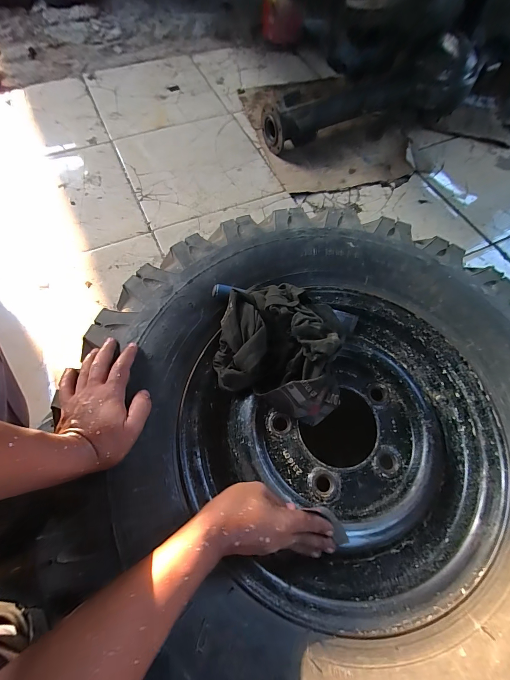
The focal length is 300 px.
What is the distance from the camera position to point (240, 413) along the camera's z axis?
0.432 meters

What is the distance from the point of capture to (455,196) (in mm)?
884

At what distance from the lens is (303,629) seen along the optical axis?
320 mm

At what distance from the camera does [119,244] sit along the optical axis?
0.762 meters

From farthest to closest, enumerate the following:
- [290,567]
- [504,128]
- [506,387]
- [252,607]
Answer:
[504,128]
[506,387]
[290,567]
[252,607]

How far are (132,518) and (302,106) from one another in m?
1.080

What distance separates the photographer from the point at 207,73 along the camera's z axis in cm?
112.9

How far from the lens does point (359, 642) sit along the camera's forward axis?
318 millimetres

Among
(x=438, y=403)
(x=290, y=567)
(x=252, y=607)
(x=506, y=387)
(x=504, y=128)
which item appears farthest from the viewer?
(x=504, y=128)

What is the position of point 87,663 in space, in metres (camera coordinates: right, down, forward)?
(-0.112, 0.216, 0.200)

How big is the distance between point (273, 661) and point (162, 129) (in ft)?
4.056

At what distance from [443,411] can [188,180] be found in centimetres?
84.0

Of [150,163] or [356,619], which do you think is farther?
[150,163]

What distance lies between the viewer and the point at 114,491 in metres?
0.347

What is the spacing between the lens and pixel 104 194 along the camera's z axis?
831 millimetres

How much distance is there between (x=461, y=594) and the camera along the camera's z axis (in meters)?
0.341

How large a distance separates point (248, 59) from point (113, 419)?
5.032 feet

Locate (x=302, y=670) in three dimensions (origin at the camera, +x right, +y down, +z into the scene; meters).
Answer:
(0.047, 0.325, 0.295)

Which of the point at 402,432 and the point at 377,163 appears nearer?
the point at 402,432

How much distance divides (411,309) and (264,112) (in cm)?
76.6

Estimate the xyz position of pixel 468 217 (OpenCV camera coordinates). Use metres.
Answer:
(0.615, -0.353, 0.861)

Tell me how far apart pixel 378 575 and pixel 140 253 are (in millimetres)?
770
